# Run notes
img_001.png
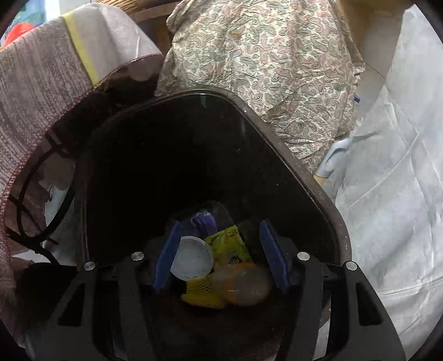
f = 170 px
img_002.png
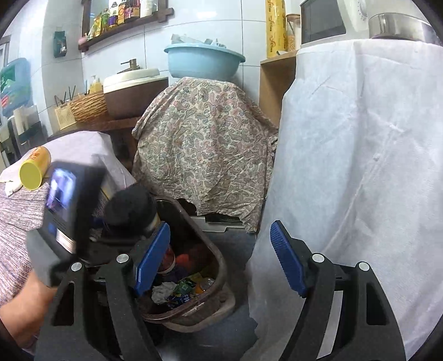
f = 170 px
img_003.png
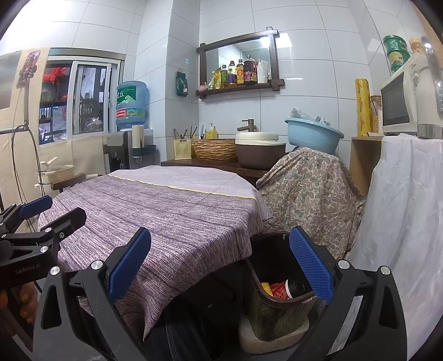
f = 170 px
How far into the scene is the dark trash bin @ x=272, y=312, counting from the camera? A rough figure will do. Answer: Approximately 13 inches
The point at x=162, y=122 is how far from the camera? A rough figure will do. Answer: Approximately 49 inches
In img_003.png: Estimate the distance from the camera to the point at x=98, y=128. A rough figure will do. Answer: Approximately 48 inches
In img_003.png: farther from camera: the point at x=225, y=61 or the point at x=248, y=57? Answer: The point at x=225, y=61
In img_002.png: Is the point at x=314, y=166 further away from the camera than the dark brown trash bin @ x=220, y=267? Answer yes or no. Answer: No
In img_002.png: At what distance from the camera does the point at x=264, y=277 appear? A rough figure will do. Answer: Approximately 16 inches
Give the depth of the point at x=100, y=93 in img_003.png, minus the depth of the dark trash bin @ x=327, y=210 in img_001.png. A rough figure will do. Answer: 42 inches
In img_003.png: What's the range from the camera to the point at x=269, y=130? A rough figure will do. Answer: Approximately 49 inches
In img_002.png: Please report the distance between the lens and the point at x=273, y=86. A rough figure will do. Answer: Approximately 34 inches
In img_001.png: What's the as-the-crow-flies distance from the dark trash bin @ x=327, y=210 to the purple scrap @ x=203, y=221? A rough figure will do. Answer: Approximately 11 inches
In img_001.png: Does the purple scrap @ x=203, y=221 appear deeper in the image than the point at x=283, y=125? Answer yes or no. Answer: No
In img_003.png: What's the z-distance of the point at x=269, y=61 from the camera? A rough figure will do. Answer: Approximately 43 inches
